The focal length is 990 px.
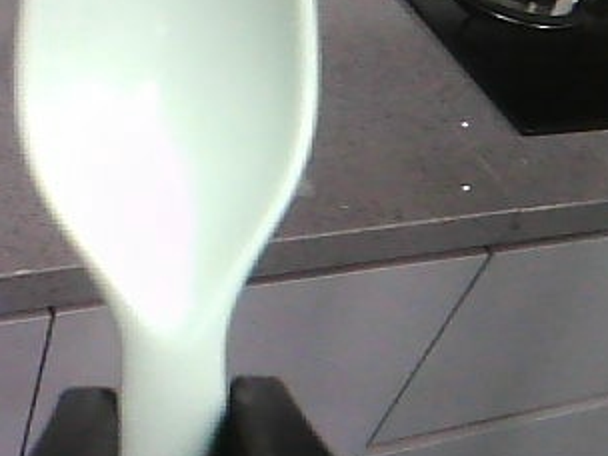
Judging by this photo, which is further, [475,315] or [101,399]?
[475,315]

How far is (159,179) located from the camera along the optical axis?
0.135 m

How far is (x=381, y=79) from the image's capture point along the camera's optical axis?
920 mm

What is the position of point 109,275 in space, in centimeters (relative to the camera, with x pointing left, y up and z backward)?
(2.5, -0.6, -12.5)

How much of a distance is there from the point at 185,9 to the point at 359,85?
770mm

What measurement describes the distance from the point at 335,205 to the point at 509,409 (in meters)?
0.497

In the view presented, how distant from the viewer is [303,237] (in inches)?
29.21

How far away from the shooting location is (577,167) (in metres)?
0.909

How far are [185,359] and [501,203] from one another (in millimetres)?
745

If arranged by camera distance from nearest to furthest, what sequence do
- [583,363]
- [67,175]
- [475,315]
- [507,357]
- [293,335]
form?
[67,175] → [293,335] → [475,315] → [507,357] → [583,363]

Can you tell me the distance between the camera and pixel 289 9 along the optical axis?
5.41 inches

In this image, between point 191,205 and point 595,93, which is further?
point 595,93

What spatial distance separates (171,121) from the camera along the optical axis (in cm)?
13.9

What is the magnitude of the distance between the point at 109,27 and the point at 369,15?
88.1cm

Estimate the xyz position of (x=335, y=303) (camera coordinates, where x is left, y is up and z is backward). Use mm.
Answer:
(-25, -62, -839)

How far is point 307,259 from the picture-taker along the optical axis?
0.764 metres

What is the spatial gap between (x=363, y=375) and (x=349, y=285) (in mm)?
161

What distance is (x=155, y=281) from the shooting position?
0.410ft

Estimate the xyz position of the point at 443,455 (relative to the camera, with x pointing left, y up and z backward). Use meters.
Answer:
(-0.158, -0.262, -1.197)

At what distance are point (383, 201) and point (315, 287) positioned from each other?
0.087 m

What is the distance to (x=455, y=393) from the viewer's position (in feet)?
3.548

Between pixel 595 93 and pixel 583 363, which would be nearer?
pixel 595 93

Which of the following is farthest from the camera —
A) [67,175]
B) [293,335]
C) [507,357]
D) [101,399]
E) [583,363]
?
[583,363]
